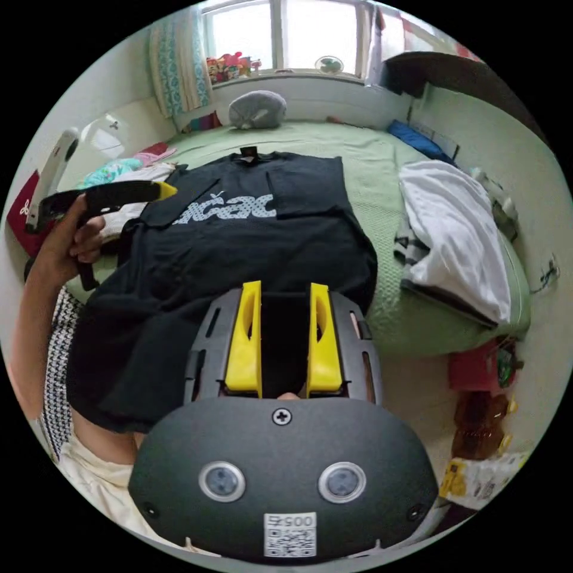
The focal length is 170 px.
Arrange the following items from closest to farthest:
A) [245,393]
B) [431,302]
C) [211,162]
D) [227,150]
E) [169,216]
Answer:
[245,393] < [431,302] < [169,216] < [211,162] < [227,150]

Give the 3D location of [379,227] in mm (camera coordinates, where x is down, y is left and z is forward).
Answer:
(-108, -160, 255)

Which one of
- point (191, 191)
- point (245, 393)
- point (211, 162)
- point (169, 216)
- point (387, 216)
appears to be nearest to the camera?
point (245, 393)

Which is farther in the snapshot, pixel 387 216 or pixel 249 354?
pixel 387 216

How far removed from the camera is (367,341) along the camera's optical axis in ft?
0.248

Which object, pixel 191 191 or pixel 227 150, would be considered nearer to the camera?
pixel 191 191

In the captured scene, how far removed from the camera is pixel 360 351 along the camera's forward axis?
71 millimetres

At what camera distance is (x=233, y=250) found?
248 mm

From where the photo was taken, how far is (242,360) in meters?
0.067

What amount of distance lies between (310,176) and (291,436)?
427mm

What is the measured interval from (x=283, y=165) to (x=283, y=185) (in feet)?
0.403

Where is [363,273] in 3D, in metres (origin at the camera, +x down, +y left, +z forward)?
(-0.022, -0.100, 0.209)

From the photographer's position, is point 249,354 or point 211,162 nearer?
point 249,354

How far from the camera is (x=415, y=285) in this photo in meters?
0.193

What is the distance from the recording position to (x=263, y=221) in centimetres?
27.6

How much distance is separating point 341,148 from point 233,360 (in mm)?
710

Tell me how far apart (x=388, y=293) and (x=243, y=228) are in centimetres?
25.4

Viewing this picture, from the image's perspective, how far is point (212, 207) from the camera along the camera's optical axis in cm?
31.9

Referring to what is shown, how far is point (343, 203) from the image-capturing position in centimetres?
27.7

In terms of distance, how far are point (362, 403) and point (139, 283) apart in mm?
365

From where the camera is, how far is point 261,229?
0.265 m

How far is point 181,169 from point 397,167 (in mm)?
735

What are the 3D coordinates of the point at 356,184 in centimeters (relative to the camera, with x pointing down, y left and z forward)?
(-24.4, -15.7, 32.3)
